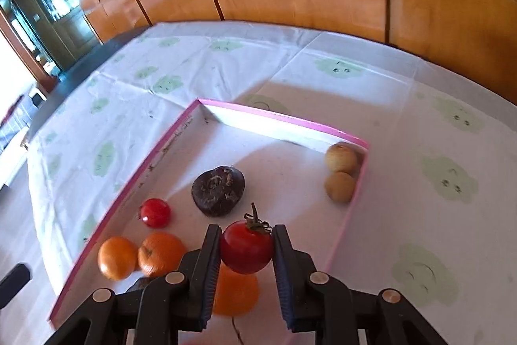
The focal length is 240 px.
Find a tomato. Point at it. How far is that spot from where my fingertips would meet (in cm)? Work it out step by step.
Where the fingertips would meet: pixel (248, 233), depth ≈ 12.9 cm
Tomato: pixel (246, 247), depth ≈ 10.4 cm
Ahead = object depth − fingertip depth = 10.4 − 12.9 = -2.5 cm
Right of the fingertips ≈ -0.1 cm
Down from the fingertips ≈ -0.1 cm
Distance = √(ahead² + right² + down²) = √((-2.5)² + (-0.1)² + (-0.1)²) = 2.5 cm
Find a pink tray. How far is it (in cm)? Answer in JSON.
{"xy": [279, 117], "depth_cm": 21.6}
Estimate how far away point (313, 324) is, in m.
0.066
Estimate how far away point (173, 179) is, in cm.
23.7
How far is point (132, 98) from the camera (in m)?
0.375
